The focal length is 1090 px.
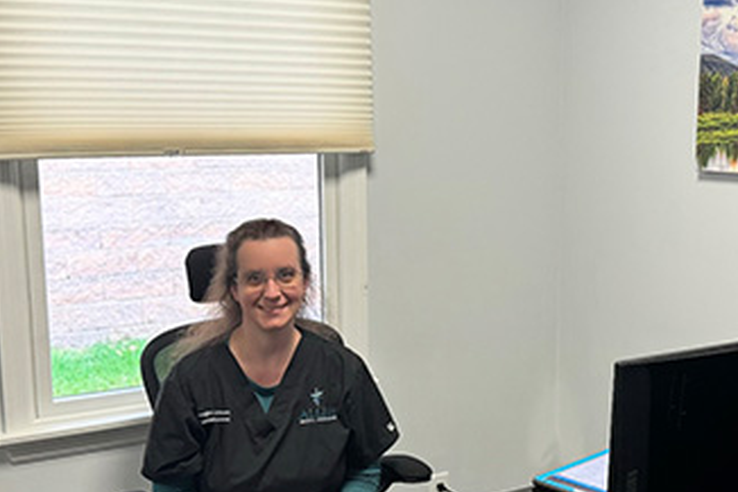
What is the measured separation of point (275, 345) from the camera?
243 centimetres

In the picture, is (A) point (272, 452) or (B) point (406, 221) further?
(B) point (406, 221)

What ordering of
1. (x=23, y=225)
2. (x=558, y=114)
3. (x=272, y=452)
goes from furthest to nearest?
(x=558, y=114) > (x=23, y=225) > (x=272, y=452)

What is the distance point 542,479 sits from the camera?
2309 millimetres

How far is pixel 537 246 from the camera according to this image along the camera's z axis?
3.55 m

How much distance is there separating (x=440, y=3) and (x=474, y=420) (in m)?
1.31

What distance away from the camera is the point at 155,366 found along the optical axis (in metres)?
2.69

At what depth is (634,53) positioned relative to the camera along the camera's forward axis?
10.5ft

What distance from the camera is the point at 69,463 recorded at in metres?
2.93

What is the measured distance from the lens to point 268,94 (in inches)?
119

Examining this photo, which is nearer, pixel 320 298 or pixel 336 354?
pixel 336 354

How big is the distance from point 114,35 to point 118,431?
103 centimetres

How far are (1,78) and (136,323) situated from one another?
0.73 metres

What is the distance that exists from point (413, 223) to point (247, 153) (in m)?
0.58

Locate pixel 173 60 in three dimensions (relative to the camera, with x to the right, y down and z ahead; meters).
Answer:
(-0.50, -0.47, 2.90)

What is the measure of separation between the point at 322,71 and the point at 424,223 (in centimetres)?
57

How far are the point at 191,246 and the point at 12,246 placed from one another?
479 mm

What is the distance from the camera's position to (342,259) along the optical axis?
3229 millimetres

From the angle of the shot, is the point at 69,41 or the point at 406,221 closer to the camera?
the point at 69,41

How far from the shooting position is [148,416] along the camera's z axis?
9.86ft

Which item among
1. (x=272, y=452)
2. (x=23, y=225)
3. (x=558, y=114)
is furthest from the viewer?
(x=558, y=114)

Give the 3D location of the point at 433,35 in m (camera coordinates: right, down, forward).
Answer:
(0.19, -0.63, 3.29)

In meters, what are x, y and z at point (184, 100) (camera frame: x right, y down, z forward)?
(-0.47, -0.37, 2.92)
